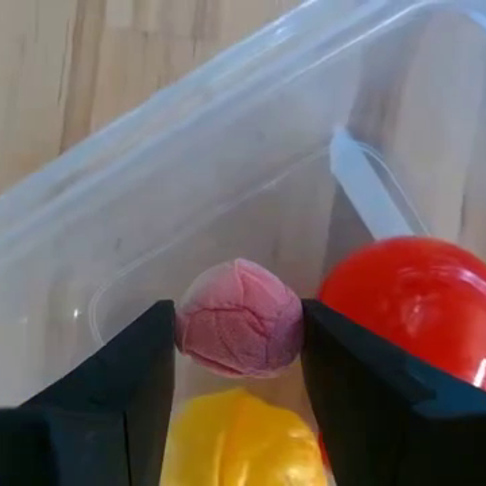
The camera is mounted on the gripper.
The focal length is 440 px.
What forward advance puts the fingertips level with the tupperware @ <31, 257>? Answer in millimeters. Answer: 44 mm
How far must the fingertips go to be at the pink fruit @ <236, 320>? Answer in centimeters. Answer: 1.1 cm
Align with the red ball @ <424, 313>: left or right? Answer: Right
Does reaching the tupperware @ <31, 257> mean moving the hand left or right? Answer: Left
